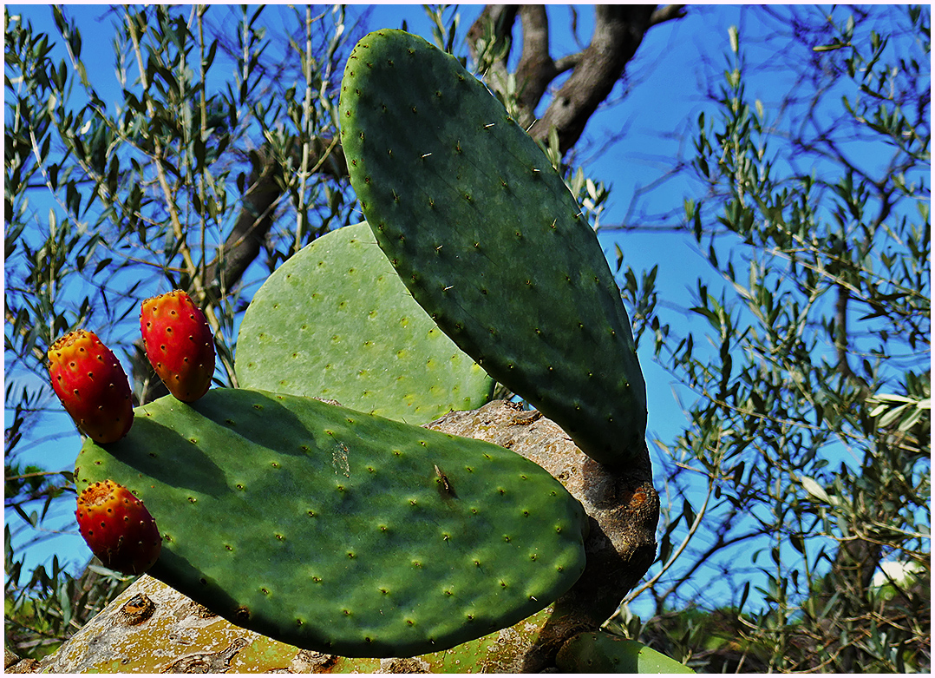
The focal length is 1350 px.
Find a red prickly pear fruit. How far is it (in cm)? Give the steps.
Position in the image: (92, 385)
Edges: (65, 334), (119, 439)
Size in pixels = sqrt((119 - 65)^2 + (439 - 334)^2) = 118 px
Actual size ≈ 7.2 cm
Depth = focal length * actual size / size in pixels = 1350 * 7.2 / 118 = 82.4 cm
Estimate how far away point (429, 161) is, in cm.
98.3
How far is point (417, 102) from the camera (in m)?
0.991
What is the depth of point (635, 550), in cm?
106.2
